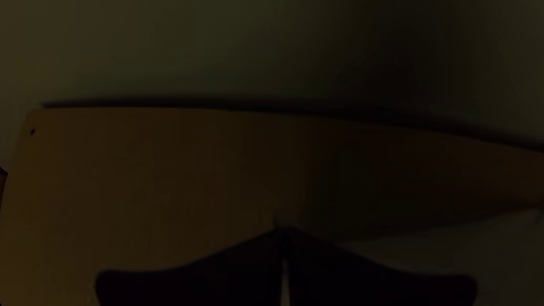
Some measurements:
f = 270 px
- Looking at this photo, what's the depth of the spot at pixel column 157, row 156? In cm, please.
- 20.0 cm
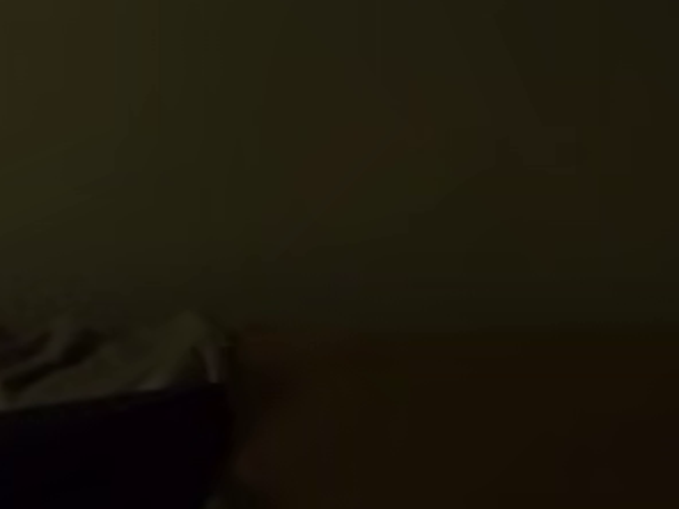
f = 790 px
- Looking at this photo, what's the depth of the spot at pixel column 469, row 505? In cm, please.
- 34.8 cm
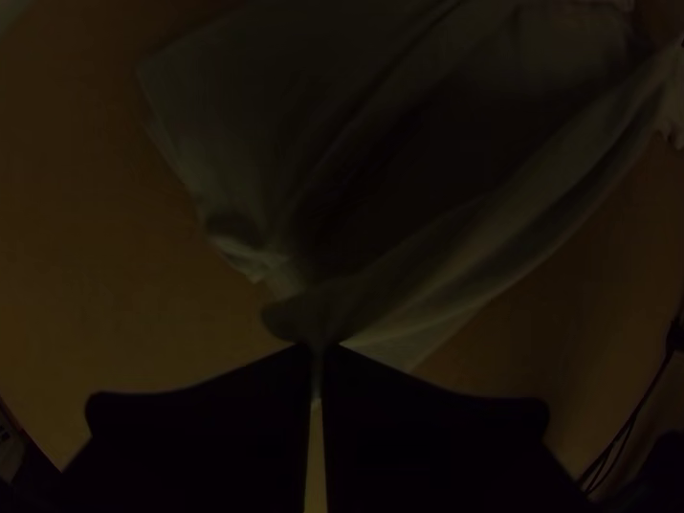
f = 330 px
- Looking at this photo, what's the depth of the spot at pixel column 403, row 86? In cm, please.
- 16.2 cm
